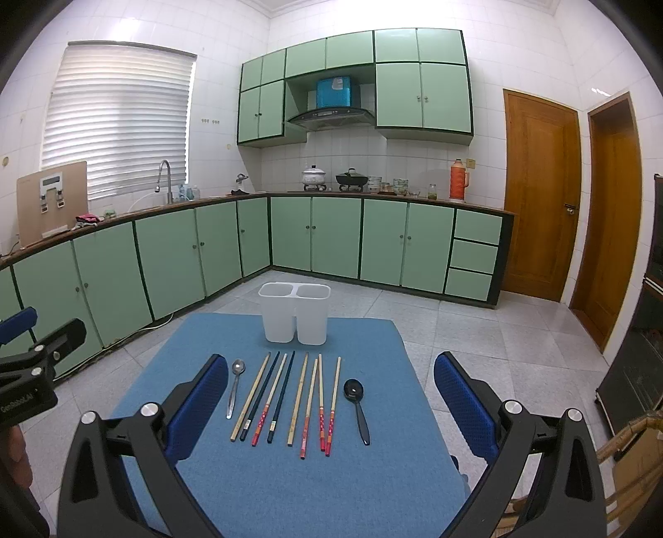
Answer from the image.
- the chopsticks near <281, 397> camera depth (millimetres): 406
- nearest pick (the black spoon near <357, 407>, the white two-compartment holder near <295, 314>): black spoon
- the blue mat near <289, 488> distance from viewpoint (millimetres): 245
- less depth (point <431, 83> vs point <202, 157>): point <431, 83>
